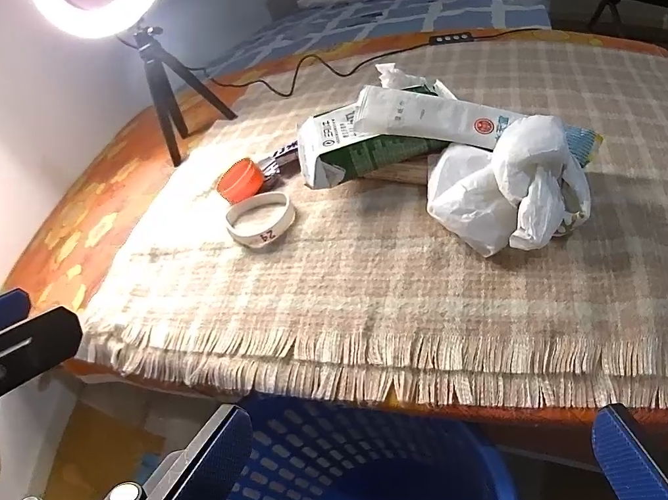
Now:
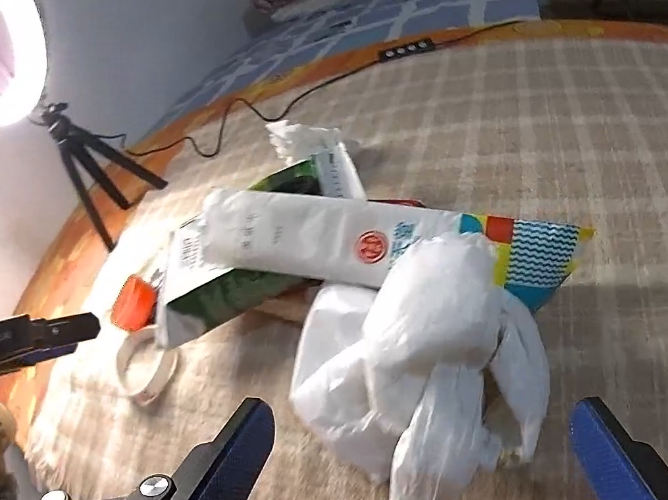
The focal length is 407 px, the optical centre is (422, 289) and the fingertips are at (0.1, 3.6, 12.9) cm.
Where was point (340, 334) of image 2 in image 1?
[466, 168]
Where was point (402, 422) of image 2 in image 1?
[521, 194]
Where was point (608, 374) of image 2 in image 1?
[616, 207]
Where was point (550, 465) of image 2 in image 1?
[591, 248]
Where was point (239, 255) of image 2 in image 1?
[391, 125]
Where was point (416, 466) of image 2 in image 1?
[535, 209]
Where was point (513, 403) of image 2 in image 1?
[577, 192]
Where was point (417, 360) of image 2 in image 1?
[531, 161]
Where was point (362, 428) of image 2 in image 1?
[488, 210]
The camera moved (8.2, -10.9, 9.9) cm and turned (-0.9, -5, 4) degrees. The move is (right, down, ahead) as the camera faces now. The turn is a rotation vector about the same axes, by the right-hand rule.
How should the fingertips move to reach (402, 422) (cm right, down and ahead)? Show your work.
Same point in image 1: (521, 194)
Lens distortion: small
Corrected for the turn = (521, 194) rotated by (0.9, 5, -4) degrees = (553, 177)
Parallax in y = 177 - 422 = -245 px
Pixels from centre = 177 - 289 = -112 px
Depth = (focal length * move down - pixels from centre * move ahead) / parallax = (407 * (-10.9) - (-112) * 9.9) / (-245) = (-4436.3 - (-1108.8)) / (-245) = -3327.5 / (-245) = 13.6 cm
Right of the camera ~ -0.7 cm
Down from the camera ~ 4.6 cm
Offset = (right, down, depth) - fingertips = (-0.7, 4.6, 13.6) - (0.1, 3.6, 12.9) = (-0.8, 1.0, 0.7) cm
Between the fingers? maybe
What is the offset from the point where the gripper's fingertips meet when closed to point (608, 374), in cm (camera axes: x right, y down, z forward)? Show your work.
Same point in image 1: (616, 207)
Lens distortion: too large to triangulate
Depth ~ 15.4 cm
Right of the camera ~ 7.7 cm
Down from the camera ~ 3.5 cm
Offset = (right, down, depth) - fingertips = (7.7, 3.5, 15.4) - (0.1, 3.6, 12.9) = (7.6, -0.1, 2.5) cm
Between the fingers? no
